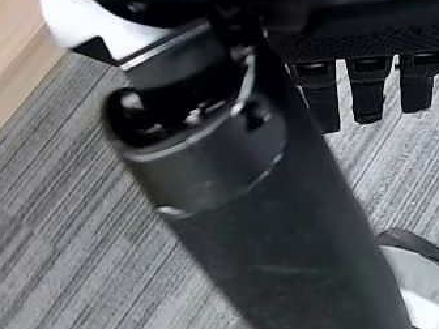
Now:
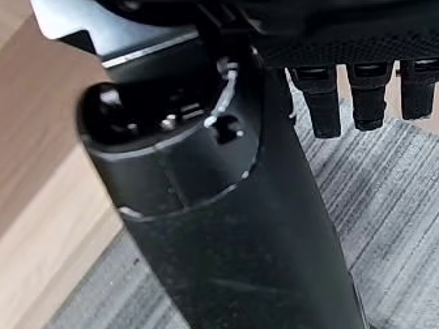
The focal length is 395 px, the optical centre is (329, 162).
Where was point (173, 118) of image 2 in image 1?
moved
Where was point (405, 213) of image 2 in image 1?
hidden
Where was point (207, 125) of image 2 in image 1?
moved
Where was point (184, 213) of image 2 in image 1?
on the gripper
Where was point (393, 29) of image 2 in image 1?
on the gripper
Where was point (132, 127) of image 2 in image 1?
on the gripper
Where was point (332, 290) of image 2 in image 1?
on the gripper
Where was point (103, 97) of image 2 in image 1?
on the gripper
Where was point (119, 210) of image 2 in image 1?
on the gripper
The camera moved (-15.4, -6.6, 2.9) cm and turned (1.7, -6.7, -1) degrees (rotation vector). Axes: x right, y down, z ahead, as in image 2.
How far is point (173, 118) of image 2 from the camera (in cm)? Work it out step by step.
In image 1: it moved, so can't triangulate
Depth by eye ≈ 6.5 cm
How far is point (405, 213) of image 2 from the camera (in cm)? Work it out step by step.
In image 1: hidden, so can't triangulate
Depth by eye ≈ 57.7 cm
